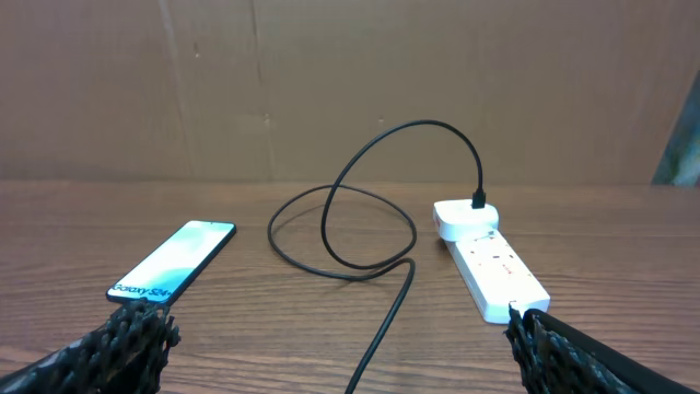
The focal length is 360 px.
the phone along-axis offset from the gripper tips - 25 cm.
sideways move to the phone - 21 cm to the left.
